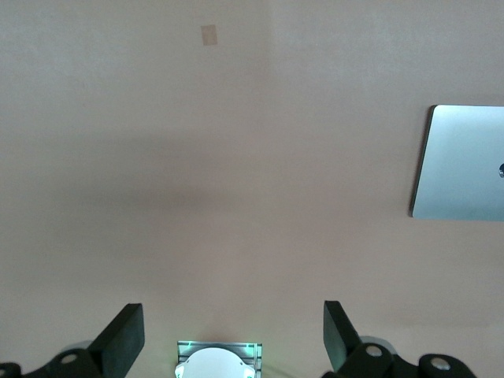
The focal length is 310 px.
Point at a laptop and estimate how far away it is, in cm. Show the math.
Position in the image: (461, 171)
Edge pixels: (457, 219), (460, 106)
Apparent span = sqrt((460 - 457)^2 + (219 - 106)^2) = 113 px
Actual span ≈ 21.2 cm
Depth = focal length * actual span / apparent span = 310 * 21.2 / 113 = 58.2 cm
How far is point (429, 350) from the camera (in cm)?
69.2
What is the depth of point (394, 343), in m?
0.69
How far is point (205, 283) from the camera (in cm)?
64.8
